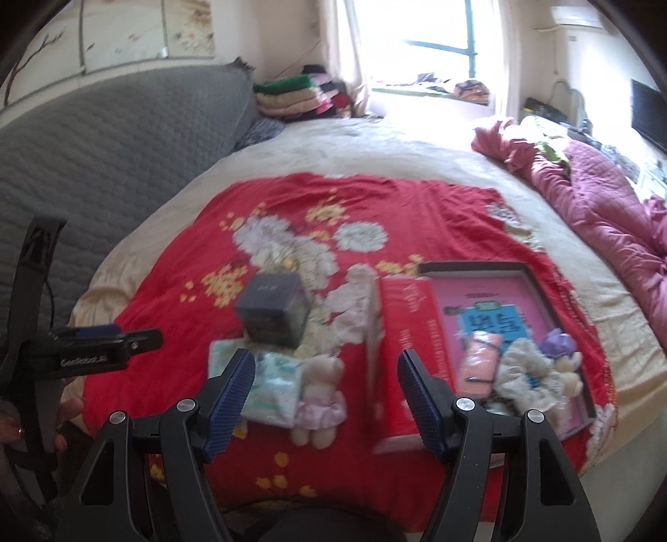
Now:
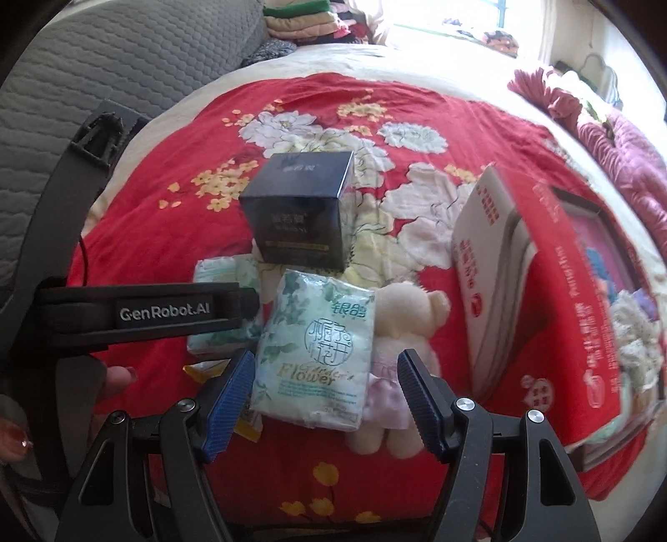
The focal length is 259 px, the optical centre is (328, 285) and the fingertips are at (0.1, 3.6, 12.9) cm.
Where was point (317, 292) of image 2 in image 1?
[271, 361]
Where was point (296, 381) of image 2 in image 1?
[260, 401]
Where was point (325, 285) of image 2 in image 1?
[276, 358]
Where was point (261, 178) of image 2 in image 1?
[246, 292]
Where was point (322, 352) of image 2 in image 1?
[272, 389]
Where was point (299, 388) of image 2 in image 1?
[262, 404]
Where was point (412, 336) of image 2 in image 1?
[323, 383]
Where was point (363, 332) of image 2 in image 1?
[294, 381]
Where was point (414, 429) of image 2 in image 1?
[326, 430]
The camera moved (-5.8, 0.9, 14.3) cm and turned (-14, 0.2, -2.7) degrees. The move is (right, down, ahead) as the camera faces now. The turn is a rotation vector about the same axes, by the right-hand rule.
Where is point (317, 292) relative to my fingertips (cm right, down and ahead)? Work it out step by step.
In image 1: (271, 361)
Lens distortion: too large to triangulate
Estimated depth ~ 13.3 cm
Right of the camera = (x - centre x) * depth / focal length = (317 - 328) * 13.3 / 259 = -0.6 cm
Down from the camera = (y - centre y) * depth / focal length = (292 - 285) * 13.3 / 259 = 0.4 cm
Offset = (right, down, depth) - fingertips = (-0.6, 0.4, 13.3) - (0.1, 3.6, 12.9) = (-0.7, -3.2, 0.4) cm
Between the fingers? no
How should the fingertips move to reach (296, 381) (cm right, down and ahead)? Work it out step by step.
In image 1: (260, 401)
Lens distortion: too large to triangulate
Estimated depth ~ 11.2 cm
Right of the camera ~ -1.5 cm
Down from the camera ~ 4.4 cm
Offset = (right, down, depth) - fingertips = (-1.5, 4.4, 11.2) - (0.1, 3.6, 12.9) = (-1.6, 0.8, -1.7) cm
Between the fingers? yes
